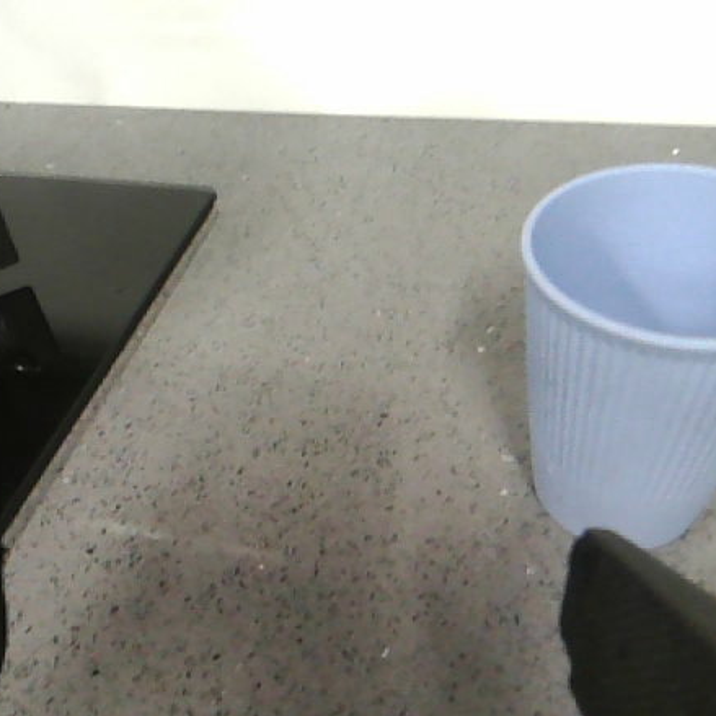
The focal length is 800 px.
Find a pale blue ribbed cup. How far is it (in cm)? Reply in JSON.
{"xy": [656, 361], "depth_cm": 19.9}
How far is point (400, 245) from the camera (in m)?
0.419
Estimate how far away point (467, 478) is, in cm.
30.5
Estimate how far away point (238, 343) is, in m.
0.377
